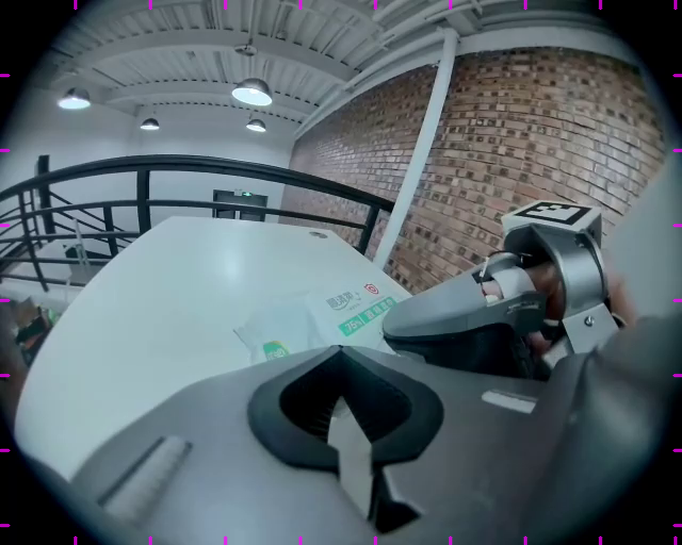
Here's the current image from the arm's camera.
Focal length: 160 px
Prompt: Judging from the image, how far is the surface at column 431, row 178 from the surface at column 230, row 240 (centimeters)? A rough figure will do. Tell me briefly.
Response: Approximately 115 centimetres.

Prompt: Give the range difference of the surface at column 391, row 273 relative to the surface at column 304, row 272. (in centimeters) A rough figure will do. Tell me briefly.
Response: By about 91 centimetres.

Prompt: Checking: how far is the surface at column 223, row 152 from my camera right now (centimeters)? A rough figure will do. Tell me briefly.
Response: I'd say 367 centimetres.

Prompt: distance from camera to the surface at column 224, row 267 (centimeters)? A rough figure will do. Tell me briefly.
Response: 25 centimetres.

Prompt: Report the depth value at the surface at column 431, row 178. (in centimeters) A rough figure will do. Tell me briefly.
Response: Around 90 centimetres.

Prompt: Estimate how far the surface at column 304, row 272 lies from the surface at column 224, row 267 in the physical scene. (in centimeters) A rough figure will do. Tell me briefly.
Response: 15 centimetres

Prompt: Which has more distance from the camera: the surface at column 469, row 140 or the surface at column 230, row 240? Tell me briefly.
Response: It's the surface at column 469, row 140.

